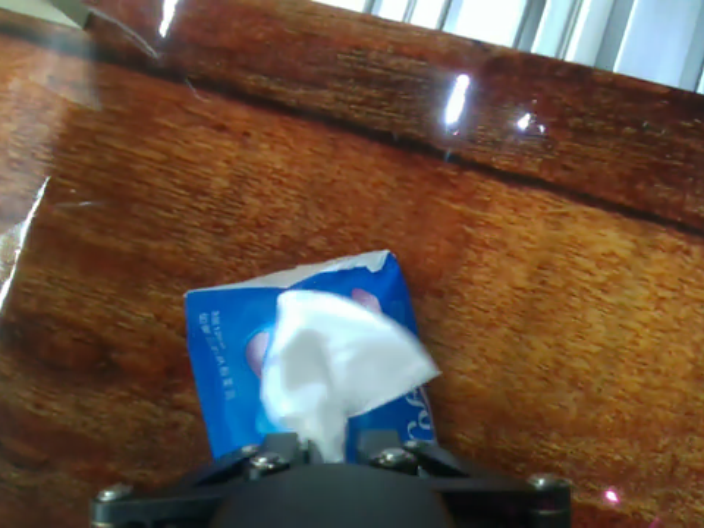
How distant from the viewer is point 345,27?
0.339 m

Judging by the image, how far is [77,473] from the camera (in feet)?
1.105

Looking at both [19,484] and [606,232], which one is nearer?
[606,232]

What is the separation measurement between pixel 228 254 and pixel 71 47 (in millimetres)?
148

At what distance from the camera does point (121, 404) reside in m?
0.337

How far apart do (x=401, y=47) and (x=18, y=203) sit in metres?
0.220

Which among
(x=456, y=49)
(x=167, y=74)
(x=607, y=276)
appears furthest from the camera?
(x=167, y=74)

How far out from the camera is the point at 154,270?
1.120ft

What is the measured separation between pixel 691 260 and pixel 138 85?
288 mm

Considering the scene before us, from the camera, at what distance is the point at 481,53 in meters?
0.328

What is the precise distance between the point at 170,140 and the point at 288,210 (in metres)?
0.075

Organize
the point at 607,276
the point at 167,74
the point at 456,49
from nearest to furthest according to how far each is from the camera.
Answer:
1. the point at 607,276
2. the point at 456,49
3. the point at 167,74

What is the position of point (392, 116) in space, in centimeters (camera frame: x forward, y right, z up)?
(33.1, 2.0, 7.4)

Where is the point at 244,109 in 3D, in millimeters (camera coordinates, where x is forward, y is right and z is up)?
(343, -56, 80)

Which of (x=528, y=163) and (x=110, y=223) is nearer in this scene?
(x=528, y=163)

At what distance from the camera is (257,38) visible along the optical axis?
13.62 inches

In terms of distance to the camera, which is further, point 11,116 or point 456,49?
point 11,116

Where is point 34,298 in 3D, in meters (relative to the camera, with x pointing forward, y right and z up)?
(0.350, -0.168, -0.018)

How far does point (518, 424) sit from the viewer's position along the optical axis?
12.09 inches

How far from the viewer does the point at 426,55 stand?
0.332 meters

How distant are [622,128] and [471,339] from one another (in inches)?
4.80

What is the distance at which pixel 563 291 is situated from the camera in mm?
310

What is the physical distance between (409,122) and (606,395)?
15.8 cm
